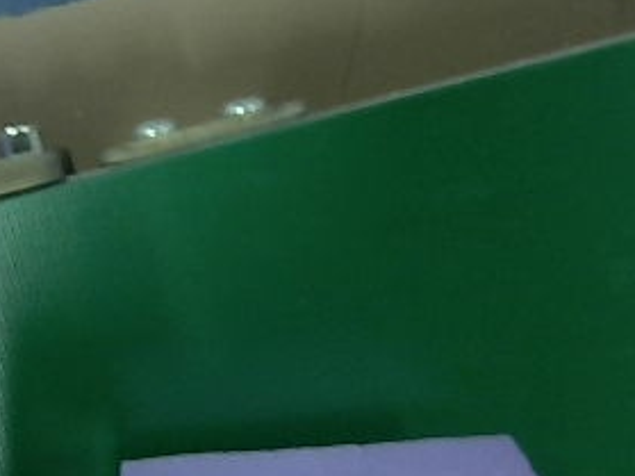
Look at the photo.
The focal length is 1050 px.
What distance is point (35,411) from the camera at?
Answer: approximately 164 millimetres
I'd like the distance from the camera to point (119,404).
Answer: approximately 166 millimetres
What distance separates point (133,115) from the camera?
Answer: approximately 235 millimetres
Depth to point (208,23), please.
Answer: approximately 235 millimetres
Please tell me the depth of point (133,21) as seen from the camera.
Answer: approximately 232 millimetres
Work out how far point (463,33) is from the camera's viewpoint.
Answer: approximately 244 millimetres
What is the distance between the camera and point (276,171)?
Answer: approximately 166 millimetres
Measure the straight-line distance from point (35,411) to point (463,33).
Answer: approximately 134 millimetres
